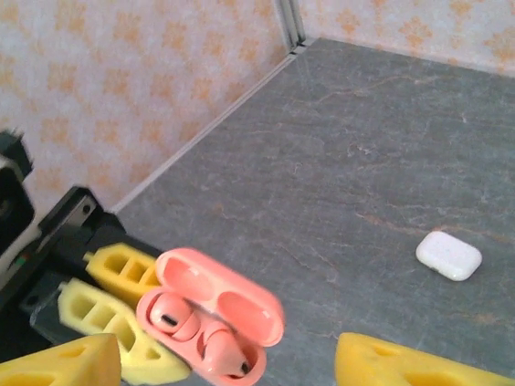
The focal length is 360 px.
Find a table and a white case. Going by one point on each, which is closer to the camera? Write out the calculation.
Table: at (369, 155), depth ~ 53.5 cm
White case: at (448, 255), depth ~ 39.2 cm
Depths: 39.2 < 53.5
Closer: white case
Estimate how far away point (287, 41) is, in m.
0.830
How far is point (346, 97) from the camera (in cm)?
62.8
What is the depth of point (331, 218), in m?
0.498
